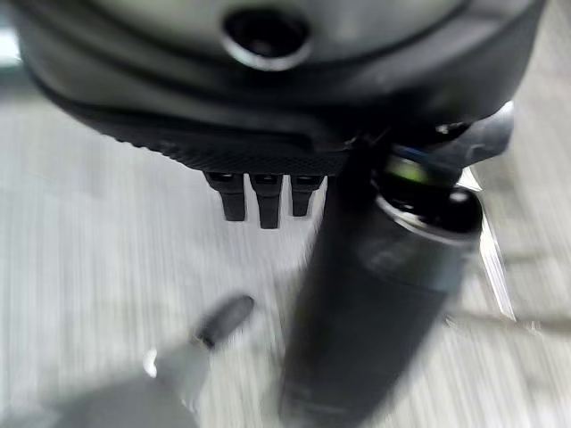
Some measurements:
Q: Judging by depth only, is point 224,396 nearer to the viewer than point 315,330? True or false?
A: False.
Q: What's the camera's distance to point 46,228? Tell me briefly.
A: Close to 55.0 cm.
Q: Distance of point 229,260 from the lens? Tell me briefly.
A: 58.0 cm from the camera.
Q: camera to point 294,406 distance pls
Answer in a sentence.
A: The depth is 8.0 cm.
Q: Please report the distance between the lens and point 120,111. Tell me briefly.
A: Approximately 5.3 cm.
